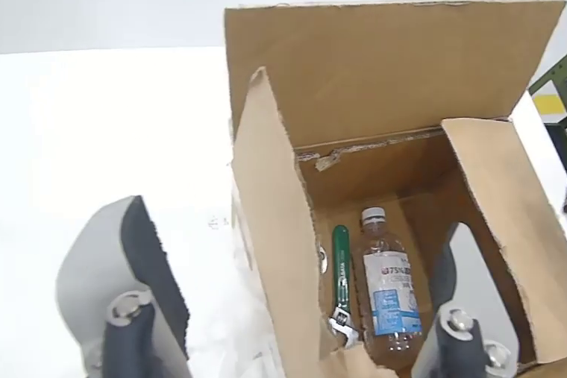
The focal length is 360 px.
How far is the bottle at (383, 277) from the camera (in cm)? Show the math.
Physical size ~ 18.9 cm
Edge pixels: (373, 207), (398, 369)
Apparent size = sqrt((398 - 373)**2 + (369 - 207)**2) = 164 px
Depth = focal length * physical size / apparent size = 360 * 18.9 / 164 = 41.5 cm
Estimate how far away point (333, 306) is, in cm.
44.2
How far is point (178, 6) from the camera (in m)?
1.296
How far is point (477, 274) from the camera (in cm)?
10.1
